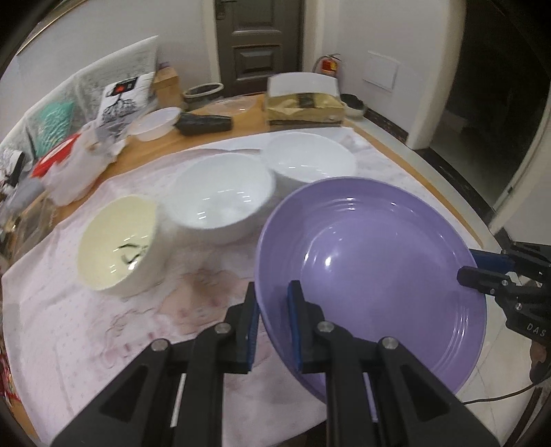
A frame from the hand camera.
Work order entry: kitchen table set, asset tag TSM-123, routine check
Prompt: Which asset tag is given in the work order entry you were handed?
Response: The asset tag is TSM-123.

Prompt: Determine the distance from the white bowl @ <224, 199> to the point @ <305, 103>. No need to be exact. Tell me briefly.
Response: roughly 10 inches

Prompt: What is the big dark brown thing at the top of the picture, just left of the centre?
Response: A door

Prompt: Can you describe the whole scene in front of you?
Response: A table with a pale patterned cloth holds several light-coloured bowls, with a large purple bowl in front held at its edge by a black robotic gripper. Various bags and other items are gathered toward the back left, and a dark door stands in the background. More black gripper fingers reach up from the bottom of the view.

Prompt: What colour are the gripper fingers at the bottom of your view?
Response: Black

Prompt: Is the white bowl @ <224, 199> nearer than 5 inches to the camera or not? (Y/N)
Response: N

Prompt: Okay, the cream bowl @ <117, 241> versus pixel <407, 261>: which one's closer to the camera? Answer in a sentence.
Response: Pixel <407, 261> is nearer the lens.

